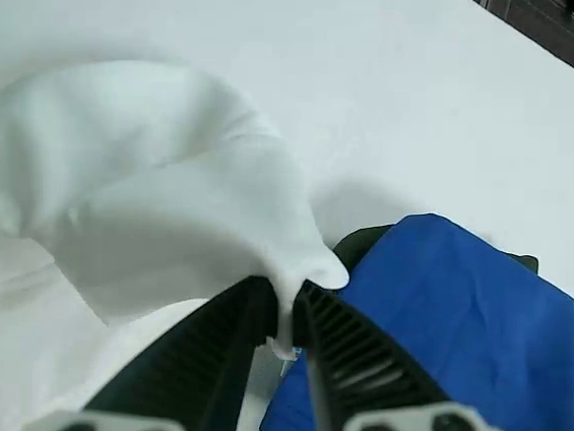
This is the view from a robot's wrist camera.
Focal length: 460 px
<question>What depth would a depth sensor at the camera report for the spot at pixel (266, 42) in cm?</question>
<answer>28.7</answer>
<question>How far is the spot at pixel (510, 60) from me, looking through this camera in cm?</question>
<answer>35.2</answer>
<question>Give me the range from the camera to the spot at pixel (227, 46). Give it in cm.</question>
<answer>27.8</answer>
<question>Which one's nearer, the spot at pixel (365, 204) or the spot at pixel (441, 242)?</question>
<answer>spot at pixel (441, 242)</answer>
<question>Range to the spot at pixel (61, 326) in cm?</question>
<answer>22.7</answer>
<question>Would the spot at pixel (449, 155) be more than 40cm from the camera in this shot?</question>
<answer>No</answer>
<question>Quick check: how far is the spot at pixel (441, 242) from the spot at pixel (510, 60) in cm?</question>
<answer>19.7</answer>
